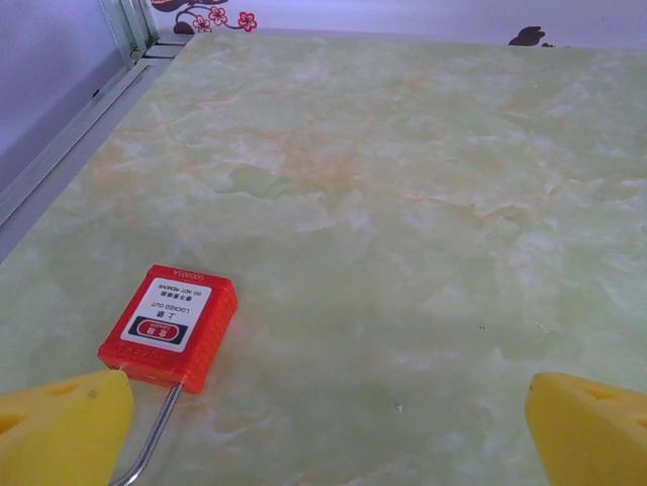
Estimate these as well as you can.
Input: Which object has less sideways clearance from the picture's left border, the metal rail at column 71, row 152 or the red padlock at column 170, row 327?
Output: the metal rail
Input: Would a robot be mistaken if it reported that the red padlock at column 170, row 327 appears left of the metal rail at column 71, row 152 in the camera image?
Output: yes
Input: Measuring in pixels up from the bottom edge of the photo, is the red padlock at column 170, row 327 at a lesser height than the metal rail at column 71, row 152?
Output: yes
